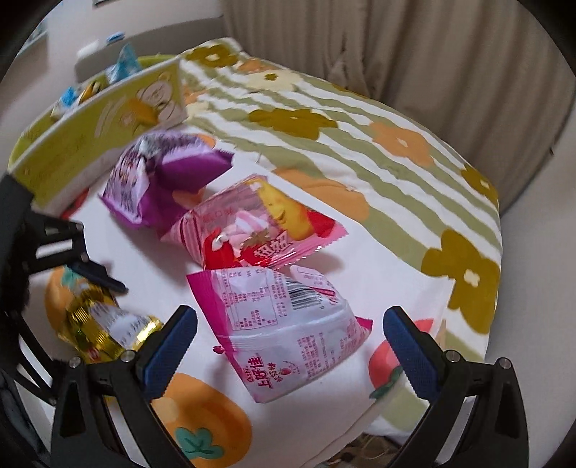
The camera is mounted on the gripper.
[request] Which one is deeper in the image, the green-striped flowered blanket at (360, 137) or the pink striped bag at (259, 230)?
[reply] the green-striped flowered blanket
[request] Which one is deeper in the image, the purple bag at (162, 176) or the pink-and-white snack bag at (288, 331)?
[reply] the purple bag
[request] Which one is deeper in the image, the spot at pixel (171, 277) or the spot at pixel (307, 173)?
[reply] the spot at pixel (307, 173)
